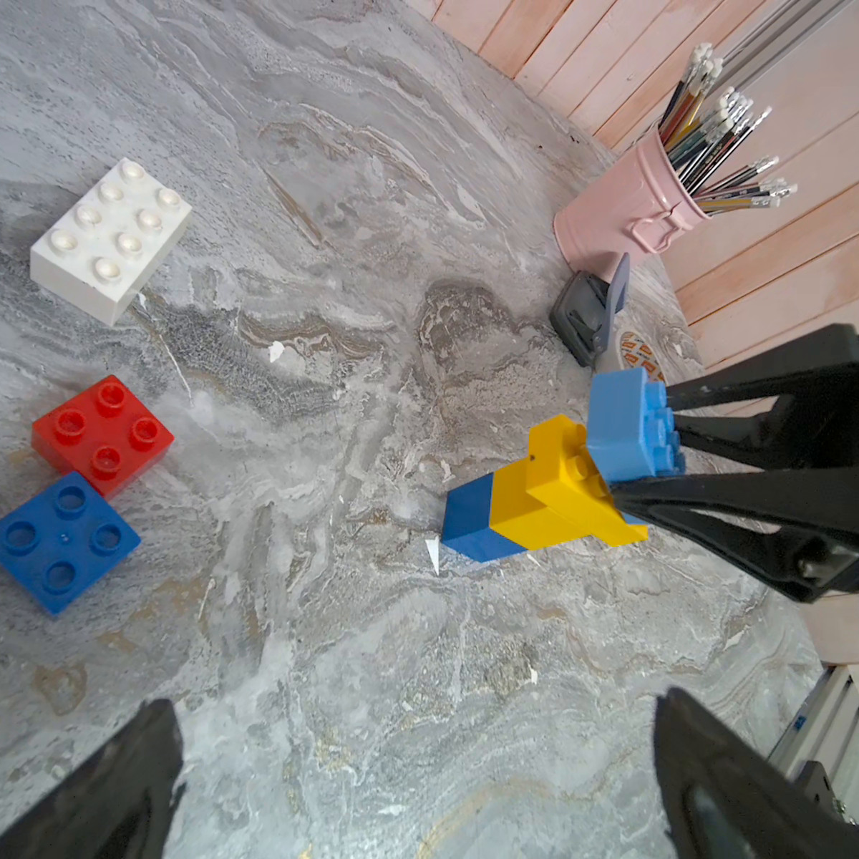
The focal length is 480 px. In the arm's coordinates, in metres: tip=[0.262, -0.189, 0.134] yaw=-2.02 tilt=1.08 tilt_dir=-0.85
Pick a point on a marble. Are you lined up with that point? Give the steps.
Marble: at (409, 711)
Going straight down, the gripper lands at: (229, 711)
Offset right in the picture ≈ 0.084 m
Offset up in the picture ≈ -0.001 m
Picture right, in the arm's axes = (cos(yaw), sin(yaw)) = (cos(-2.02), sin(-2.02)) = (-0.434, -0.901)
Picture up, in the arm's axes = (-sin(yaw), cos(yaw)) = (0.901, -0.434)
Move = offset right × picture right + offset up × picture up = 0.084 × (-0.434, -0.901) + (-0.001) × (0.901, -0.434) = (-0.037, -0.075) m
Goal = tip + move = (0.262, -0.189) + (-0.037, -0.075) = (0.225, -0.264) m
Length of the move = √((-0.037)² + (-0.075)²) = 0.084 m
Lined up (within 0.02 m)? 0.084 ≥ 0.02, so no
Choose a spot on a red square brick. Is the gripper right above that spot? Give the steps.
Red square brick: at (98, 437)
Going straight down, the gripper lands at: (229, 711)
Offset right in the picture ≈ -0.066 m
Offset up in the picture ≈ 0.081 m
Picture right, in the arm's axes = (cos(yaw), sin(yaw)) = (cos(-2.02), sin(-2.02)) = (-0.434, -0.901)
Picture up, in the arm's axes = (-sin(yaw), cos(yaw)) = (0.901, -0.434)
Move = offset right × picture right + offset up × picture up = -0.066 × (-0.434, -0.901) + 0.081 × (0.901, -0.434) = (0.102, 0.024) m
Goal = tip + move = (0.262, -0.189) + (0.102, 0.024) = (0.364, -0.165) m
Length of the move = √(0.102² + 0.024²) = 0.105 m
Lined up (within 0.02 m)? 0.105 ≥ 0.02, so no
